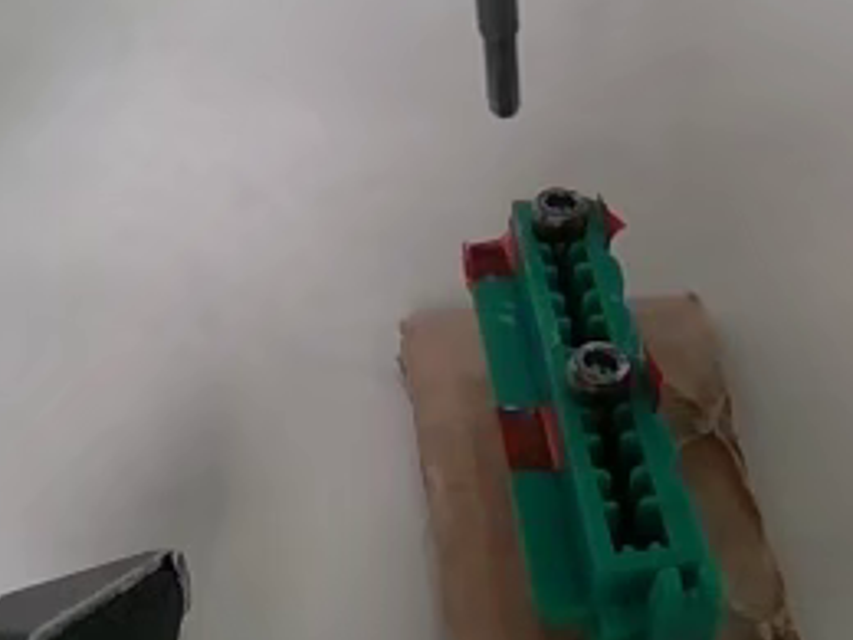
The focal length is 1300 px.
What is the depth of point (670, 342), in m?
0.127
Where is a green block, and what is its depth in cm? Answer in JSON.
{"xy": [608, 520], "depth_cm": 9.9}
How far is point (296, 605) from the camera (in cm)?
11.1
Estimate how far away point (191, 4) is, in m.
0.176
